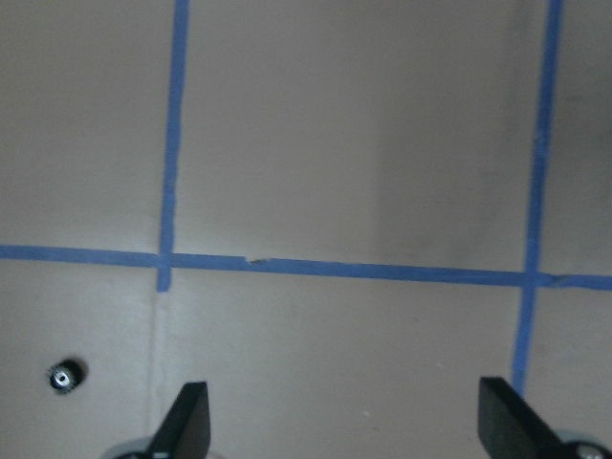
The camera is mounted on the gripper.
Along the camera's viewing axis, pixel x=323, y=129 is 295mm out.
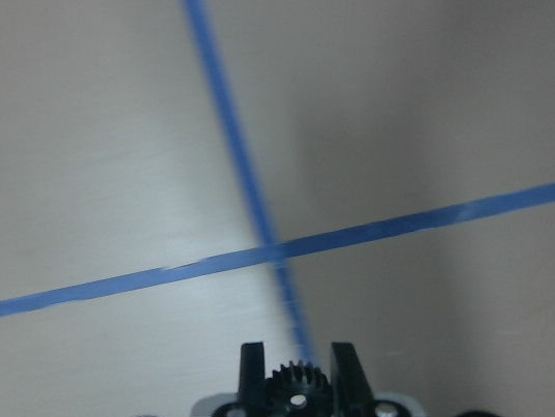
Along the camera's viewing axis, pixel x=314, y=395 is 149mm out.
